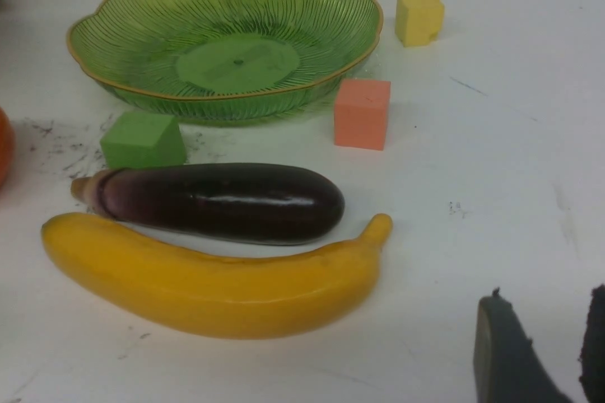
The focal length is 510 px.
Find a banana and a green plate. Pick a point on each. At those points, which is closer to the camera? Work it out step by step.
Banana: at (212, 295), depth ≈ 23.0 cm
Green plate: at (199, 59), depth ≈ 44.9 cm
Comparison: 23.0 < 44.9
Closer to the camera: banana
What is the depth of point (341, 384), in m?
0.23
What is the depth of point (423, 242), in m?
0.30
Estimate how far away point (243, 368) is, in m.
0.24
